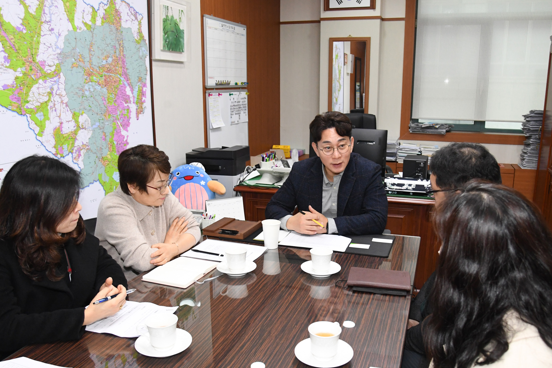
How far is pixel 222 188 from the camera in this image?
311 cm

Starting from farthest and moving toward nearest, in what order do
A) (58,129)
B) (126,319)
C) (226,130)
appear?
(226,130) → (58,129) → (126,319)

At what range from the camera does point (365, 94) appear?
17.6ft

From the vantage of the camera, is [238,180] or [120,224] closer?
[120,224]

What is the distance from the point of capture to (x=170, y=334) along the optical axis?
1.19 m

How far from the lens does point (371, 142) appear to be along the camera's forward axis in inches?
134

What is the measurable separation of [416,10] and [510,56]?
120 centimetres

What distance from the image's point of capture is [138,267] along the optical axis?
5.92 feet

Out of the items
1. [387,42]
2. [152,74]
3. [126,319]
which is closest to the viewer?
[126,319]

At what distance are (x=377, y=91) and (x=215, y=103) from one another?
224 cm

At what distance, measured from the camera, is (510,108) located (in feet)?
17.2

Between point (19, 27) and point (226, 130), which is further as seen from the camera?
point (226, 130)

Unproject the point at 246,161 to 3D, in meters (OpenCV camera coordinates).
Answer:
(-0.24, -0.18, 3.75)

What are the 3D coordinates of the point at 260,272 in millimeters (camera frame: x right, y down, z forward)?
(-59, 342, 1749)

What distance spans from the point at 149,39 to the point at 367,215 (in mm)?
1919

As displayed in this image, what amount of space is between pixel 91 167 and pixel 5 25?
842 mm

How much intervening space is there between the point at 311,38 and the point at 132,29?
3.15 m

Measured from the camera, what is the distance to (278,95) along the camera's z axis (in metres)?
5.88

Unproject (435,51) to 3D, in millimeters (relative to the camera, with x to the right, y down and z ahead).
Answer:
(1897, -1566, 5423)

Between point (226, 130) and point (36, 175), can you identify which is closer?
point (36, 175)

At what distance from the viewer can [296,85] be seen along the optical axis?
5.83m

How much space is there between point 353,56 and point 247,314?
4.46 meters

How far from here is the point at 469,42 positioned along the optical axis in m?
5.30
